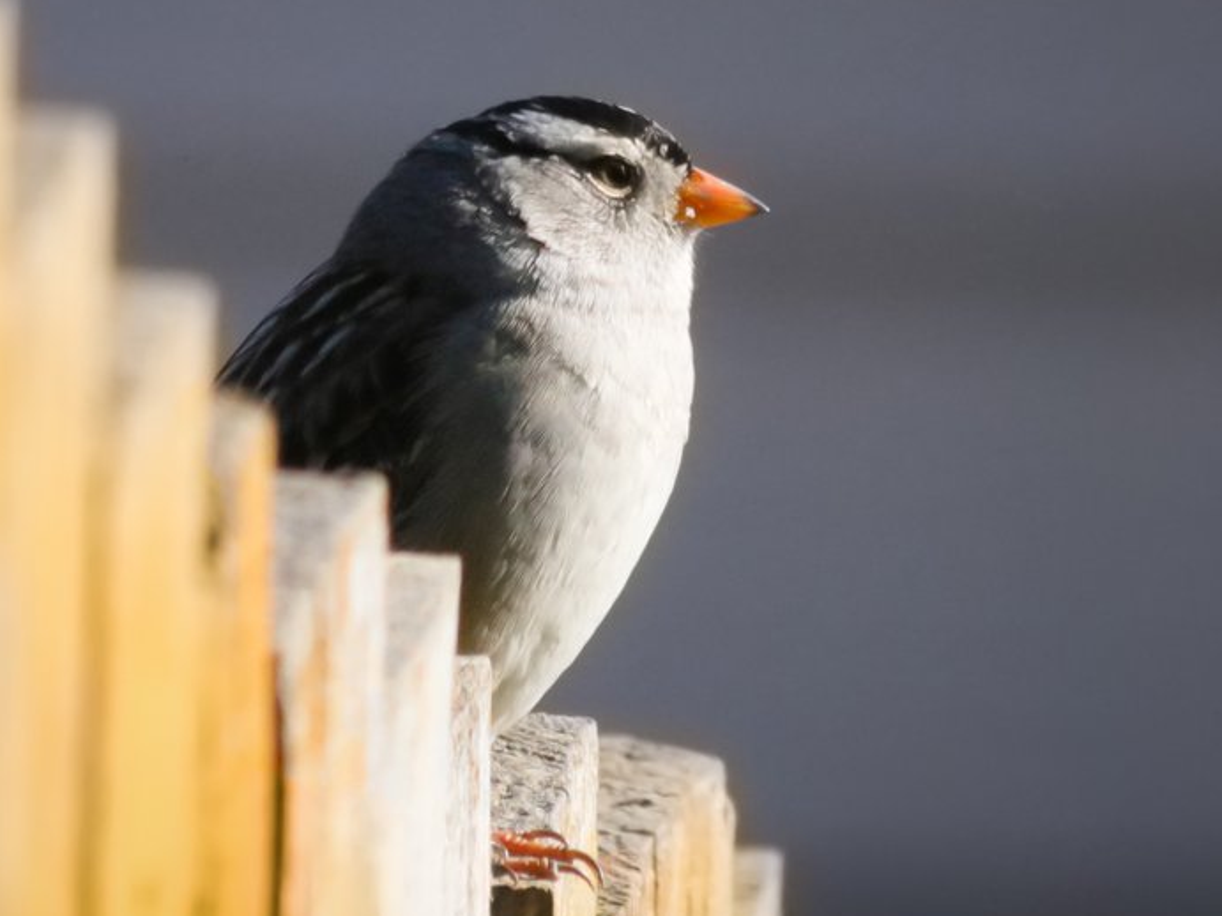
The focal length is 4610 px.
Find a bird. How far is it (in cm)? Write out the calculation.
Location: (504, 363)
Edges: (492, 727), (543, 96)
Apparent span = √((543 − 492)² + (727 − 96)²) = 633 px
Real span ≈ 7.8 cm
Distance = focal length × real span ÷ apparent span = 4610 × 7.8 ÷ 633 = 56.8 cm
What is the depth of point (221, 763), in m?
0.33
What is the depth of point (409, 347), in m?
0.57
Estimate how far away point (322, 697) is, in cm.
33.9
